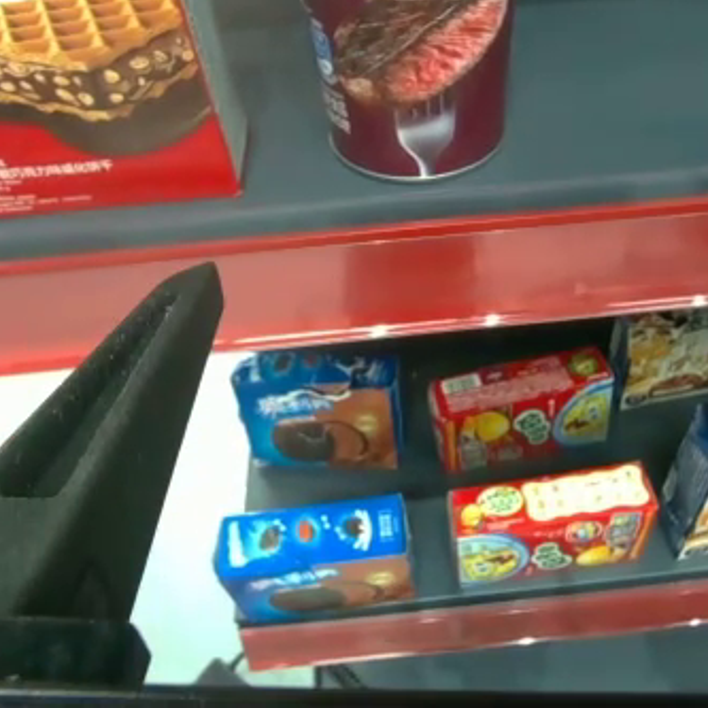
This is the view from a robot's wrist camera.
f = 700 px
Estimate the real-world distance between the orange box at column 536, row 526 and the waffle box at column 45, row 71. Measure in centimetres. Tell me briefly. About 38.4 centimeters.
how long the orange box at column 536, row 526 in real life
Measure in centimetres. Tell me briefly. It measures roughly 13.9 centimeters.
From the camera's point of view, which is nearer: the waffle box at column 45, row 71 or the orange box at column 536, row 526? Tell me briefly. The waffle box, I think.
